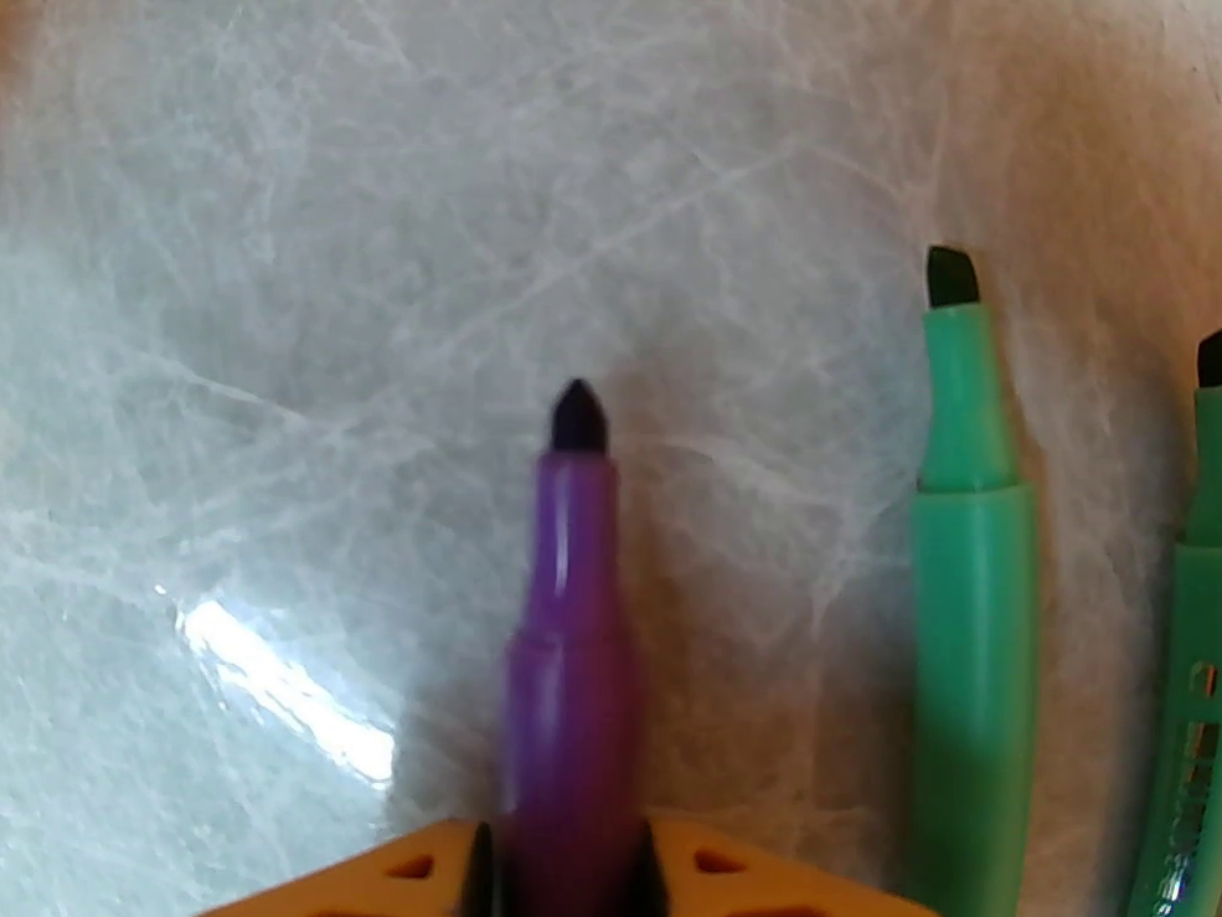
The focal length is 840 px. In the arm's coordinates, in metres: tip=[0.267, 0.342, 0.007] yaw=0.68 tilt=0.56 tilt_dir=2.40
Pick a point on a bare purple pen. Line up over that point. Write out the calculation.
Bare purple pen: pixel (570, 627)
Spot straight below the gripper: (558, 828)
Offset right in the picture ≈ 0.002 m
Offset up in the picture ≈ 0.028 m
Picture right, in the arm's axes = (cos(yaw), sin(yaw)) = (cos(0.68), sin(0.68)) = (0.778, 0.629)
Picture up, in the arm's axes = (-sin(yaw), cos(yaw)) = (-0.629, 0.778)
Move = offset right × picture right + offset up × picture up = 0.002 × (0.778, 0.629) + 0.028 × (-0.629, 0.778) = (-0.016, 0.023) m
Goal = tip + move = (0.267, 0.342) + (-0.016, 0.023) = (0.251, 0.365) m
Distance to move = √((-0.016)² + 0.023²) = 0.028 m
Lined up already (within 0.02 m)? 0.028 ≥ 0.02, so no
